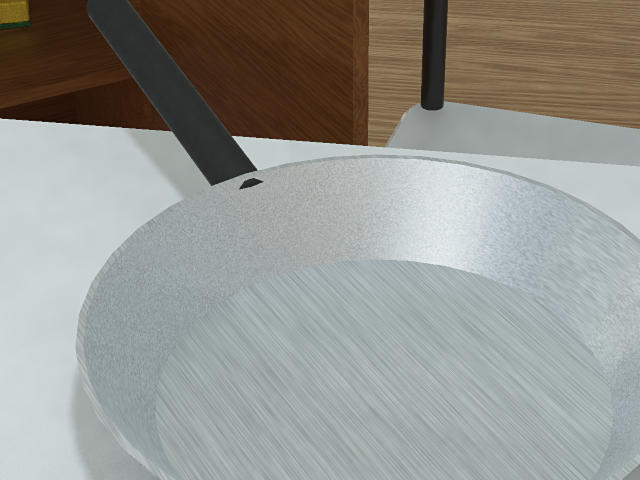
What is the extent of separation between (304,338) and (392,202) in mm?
85

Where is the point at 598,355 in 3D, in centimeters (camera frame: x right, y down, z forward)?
(11.7, 4.9, 55.5)

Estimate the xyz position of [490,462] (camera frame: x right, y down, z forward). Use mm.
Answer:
(65, 85, 506)

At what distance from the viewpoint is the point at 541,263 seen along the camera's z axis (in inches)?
23.19

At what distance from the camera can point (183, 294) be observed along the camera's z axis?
1.895 ft

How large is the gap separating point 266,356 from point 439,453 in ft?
0.300

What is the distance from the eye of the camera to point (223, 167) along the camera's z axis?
23.98 inches

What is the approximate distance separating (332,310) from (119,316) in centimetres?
9.9

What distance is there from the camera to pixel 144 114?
4.801 ft

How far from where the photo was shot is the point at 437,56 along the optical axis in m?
1.547

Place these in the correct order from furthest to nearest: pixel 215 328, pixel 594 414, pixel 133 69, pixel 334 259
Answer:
1. pixel 133 69
2. pixel 334 259
3. pixel 215 328
4. pixel 594 414

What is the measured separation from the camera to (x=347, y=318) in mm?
581

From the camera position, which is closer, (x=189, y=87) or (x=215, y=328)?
(x=215, y=328)

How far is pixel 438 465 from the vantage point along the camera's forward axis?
505mm

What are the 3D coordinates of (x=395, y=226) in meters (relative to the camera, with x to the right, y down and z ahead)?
(0.035, -0.006, 0.616)

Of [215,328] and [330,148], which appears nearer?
[215,328]

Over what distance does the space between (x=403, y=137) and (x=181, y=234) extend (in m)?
0.975

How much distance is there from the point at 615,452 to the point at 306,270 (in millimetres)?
176

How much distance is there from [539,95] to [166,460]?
215.7 centimetres

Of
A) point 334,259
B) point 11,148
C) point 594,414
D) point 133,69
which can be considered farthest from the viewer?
point 11,148

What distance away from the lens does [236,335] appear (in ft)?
1.877

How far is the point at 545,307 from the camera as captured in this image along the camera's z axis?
58.5cm
